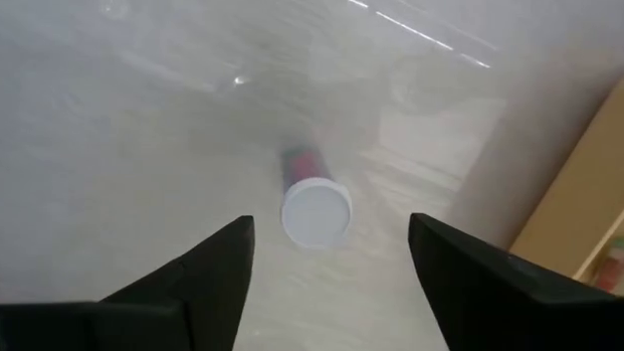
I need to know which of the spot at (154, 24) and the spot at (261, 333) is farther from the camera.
The spot at (261, 333).
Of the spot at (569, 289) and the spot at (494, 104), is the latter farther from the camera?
Yes.
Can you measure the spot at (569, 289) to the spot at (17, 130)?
21.9 cm.
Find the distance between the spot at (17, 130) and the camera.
15.6 cm.
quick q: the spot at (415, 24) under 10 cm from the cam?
No.
